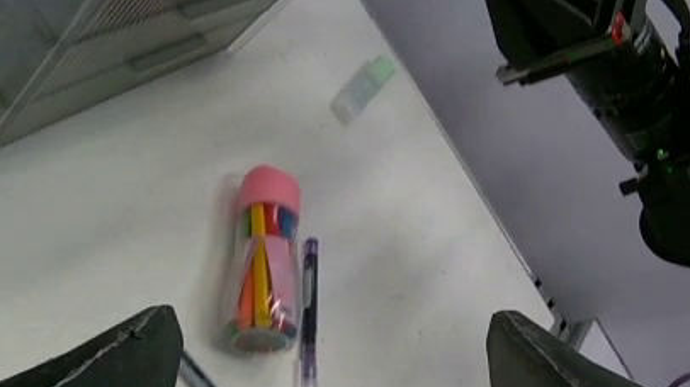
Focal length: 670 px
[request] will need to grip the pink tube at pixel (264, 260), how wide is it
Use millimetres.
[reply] Around 43 mm across.
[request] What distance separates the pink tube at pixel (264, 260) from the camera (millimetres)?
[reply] Approximately 411 mm.
